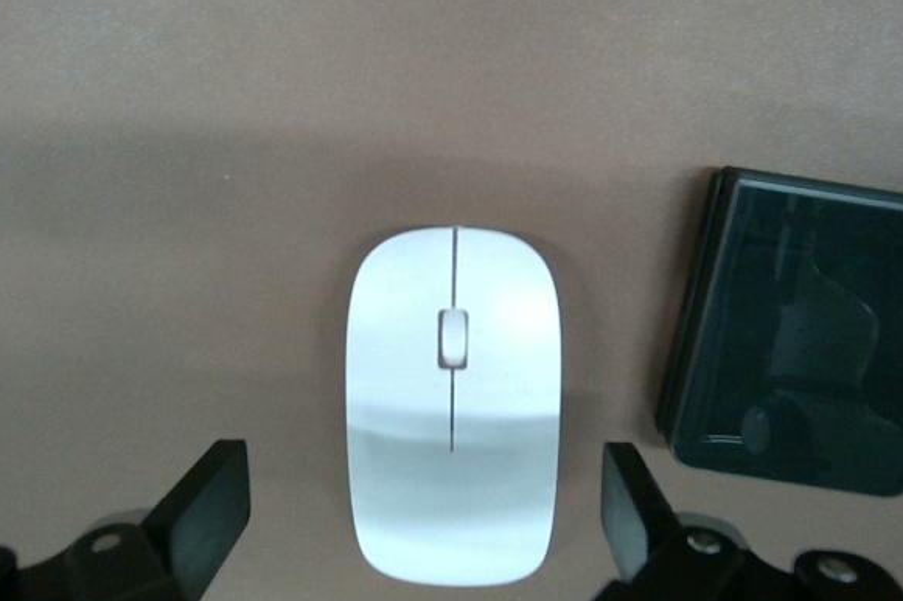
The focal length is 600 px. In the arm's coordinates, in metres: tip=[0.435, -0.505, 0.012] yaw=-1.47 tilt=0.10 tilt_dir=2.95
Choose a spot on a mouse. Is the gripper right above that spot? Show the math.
Mouse: pixel (454, 404)
Going straight down, the gripper lands at: (425, 478)
Offset right in the image: about 0.009 m
Offset up in the image: about 0.024 m
Image right, in the arm's axes = (cos(yaw), sin(yaw)) = (cos(-1.47), sin(-1.47)) = (0.101, -0.995)
Image up, in the arm's axes = (-sin(yaw), cos(yaw)) = (0.995, 0.101)
Move = offset right * image right + offset up * image up = 0.009 * (0.101, -0.995) + 0.024 * (0.995, 0.101) = (0.025, -0.007) m
Target = tip + move = (0.435, -0.505) + (0.025, -0.007) = (0.460, -0.512) m
Distance to move = sqrt(0.025^2 + (-0.007)^2) = 0.026 m
Lined up (within 0.02 m)? 0.026 >= 0.02, so no
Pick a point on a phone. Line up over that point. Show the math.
Phone: pixel (808, 331)
Going straight down, the gripper lands at: (425, 478)
Offset right in the image: about 0.102 m
Offset up in the image: about 0.039 m
Image right, in the arm's axes = (cos(yaw), sin(yaw)) = (cos(-1.47), sin(-1.47)) = (0.101, -0.995)
Image up, in the arm's axes = (-sin(yaw), cos(yaw)) = (0.995, 0.101)
Move = offset right * image right + offset up * image up = 0.102 * (0.101, -0.995) + 0.039 * (0.995, 0.101) = (0.049, -0.098) m
Target = tip + move = (0.435, -0.505) + (0.049, -0.098) = (0.484, -0.603) m
Distance to move = sqrt(0.049^2 + (-0.098)^2) = 0.110 m
Lined up before moving (within 0.02 m)? 0.110 >= 0.02, so no
